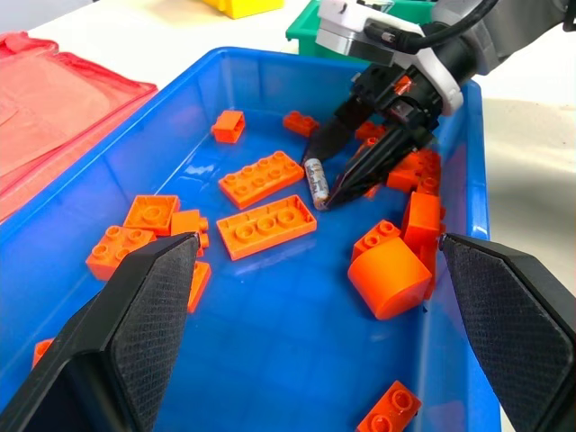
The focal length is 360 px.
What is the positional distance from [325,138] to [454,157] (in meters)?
0.100

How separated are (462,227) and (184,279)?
0.151m

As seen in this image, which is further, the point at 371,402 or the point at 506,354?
the point at 371,402

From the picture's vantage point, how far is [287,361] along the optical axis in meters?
0.188

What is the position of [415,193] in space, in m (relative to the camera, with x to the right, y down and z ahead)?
(0.084, -0.015, 0.230)

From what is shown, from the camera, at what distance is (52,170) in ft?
0.943

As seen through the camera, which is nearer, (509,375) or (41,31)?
(509,375)

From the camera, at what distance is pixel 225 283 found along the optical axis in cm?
22.0

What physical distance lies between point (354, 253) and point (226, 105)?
0.692ft

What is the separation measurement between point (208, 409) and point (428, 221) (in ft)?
0.524

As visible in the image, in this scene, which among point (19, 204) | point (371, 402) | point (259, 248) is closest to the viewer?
point (371, 402)

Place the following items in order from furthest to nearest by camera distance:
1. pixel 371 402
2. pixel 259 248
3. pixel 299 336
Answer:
pixel 259 248 > pixel 299 336 > pixel 371 402

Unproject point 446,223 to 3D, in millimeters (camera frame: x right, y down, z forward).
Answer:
(96, 4, 213)

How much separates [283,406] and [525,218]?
22.0 centimetres

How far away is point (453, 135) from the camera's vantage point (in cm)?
27.9

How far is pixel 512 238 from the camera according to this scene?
0.811ft

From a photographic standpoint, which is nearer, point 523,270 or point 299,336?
point 523,270

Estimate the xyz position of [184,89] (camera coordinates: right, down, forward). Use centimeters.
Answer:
(-8.3, -10.4, 28.7)

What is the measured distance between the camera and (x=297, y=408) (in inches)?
6.78

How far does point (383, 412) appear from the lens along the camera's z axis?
160 mm

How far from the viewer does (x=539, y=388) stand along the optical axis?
62mm

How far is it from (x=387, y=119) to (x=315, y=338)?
15.2 cm

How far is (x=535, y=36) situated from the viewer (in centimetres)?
21.8
